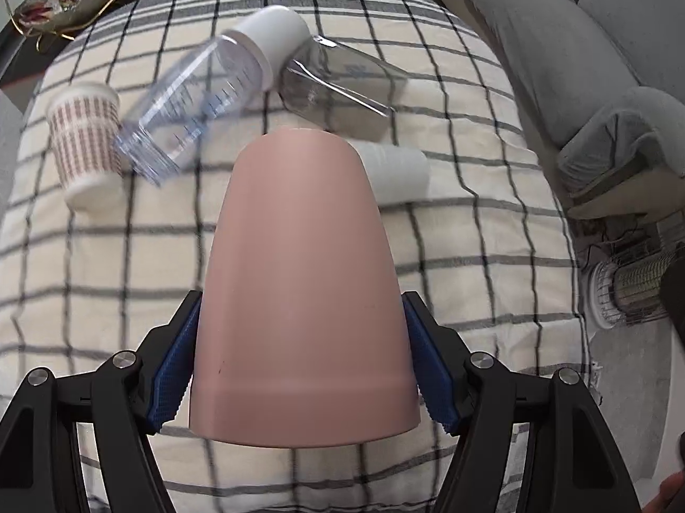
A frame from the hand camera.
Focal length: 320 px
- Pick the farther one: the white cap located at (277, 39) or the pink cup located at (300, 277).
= white cap
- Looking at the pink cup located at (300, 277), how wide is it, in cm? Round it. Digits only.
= 6
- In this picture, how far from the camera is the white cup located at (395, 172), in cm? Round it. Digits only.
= 22
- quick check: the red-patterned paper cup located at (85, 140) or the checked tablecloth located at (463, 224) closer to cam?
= red-patterned paper cup
